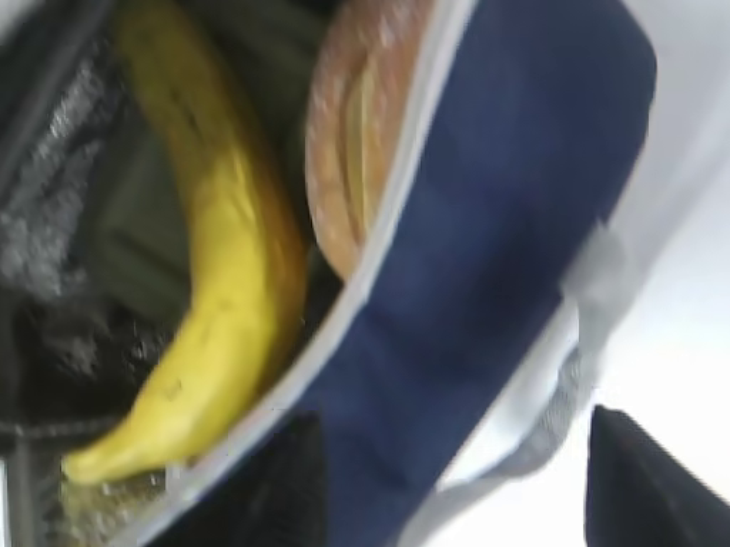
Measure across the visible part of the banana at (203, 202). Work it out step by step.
Actual span ≈ 14.3 cm
Opposite edges: (174, 461), (220, 62)
Span in pixels = √((220 − 174)² + (461 − 62)²) = 402 px
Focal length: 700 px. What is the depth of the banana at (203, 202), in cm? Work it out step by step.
Depth = focal length × actual span ÷ span in pixels = 700 × 14.3 ÷ 402 = 24.9 cm
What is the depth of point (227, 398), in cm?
23.2
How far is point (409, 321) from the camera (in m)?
0.199
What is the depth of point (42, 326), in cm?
32.3
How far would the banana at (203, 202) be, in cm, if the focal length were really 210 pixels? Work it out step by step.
Depth = focal length × actual span ÷ span in pixels = 210 × 14.3 ÷ 402 = 7.5 cm
